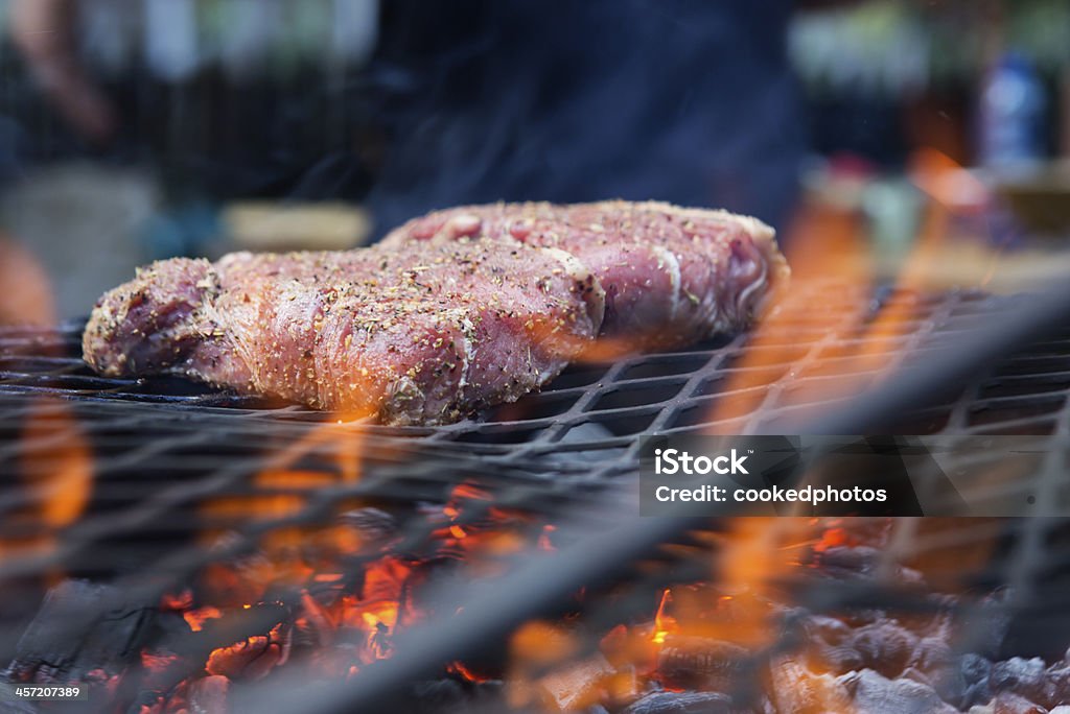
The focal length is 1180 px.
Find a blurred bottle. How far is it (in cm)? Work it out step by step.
Location: (1013, 115)
Endpoints: (1008, 168), (1015, 52)
Size in pixels = sqrt((1015 - 1008)**2 + (168 - 52)**2) = 116 px
Actual size ~ 21.0 cm
Depth = focal length * actual size / size in pixels = 1180 * 21.0 / 116 = 213.6 cm
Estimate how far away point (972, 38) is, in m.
2.162
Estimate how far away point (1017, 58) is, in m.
2.143
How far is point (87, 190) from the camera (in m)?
1.491
